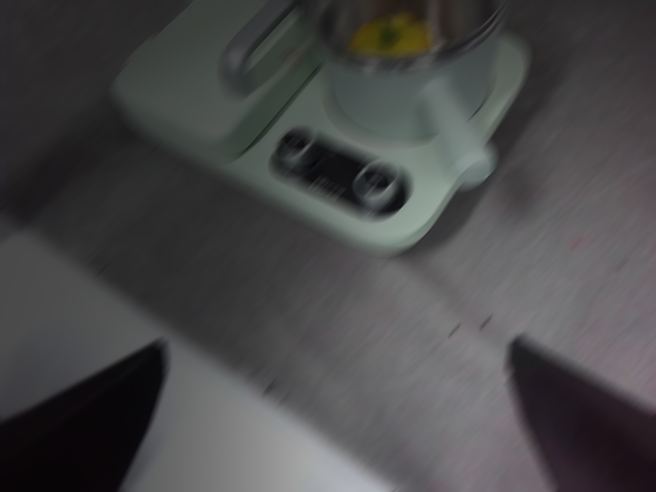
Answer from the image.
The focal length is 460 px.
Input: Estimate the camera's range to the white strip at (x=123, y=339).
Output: The white strip at (x=123, y=339) sits about 16.8 in away.
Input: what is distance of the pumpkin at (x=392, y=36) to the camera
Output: About 15.6 in.
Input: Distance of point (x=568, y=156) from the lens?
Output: It's roughly 17.3 in from the lens.
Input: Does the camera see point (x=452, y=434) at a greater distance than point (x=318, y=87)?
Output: no
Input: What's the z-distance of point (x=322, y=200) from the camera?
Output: I'd estimate 15.6 in.
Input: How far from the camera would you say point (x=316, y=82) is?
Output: Depth: 18.2 in.
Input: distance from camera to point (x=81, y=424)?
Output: It's roughly 3.5 in from the lens.
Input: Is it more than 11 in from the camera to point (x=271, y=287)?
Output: yes
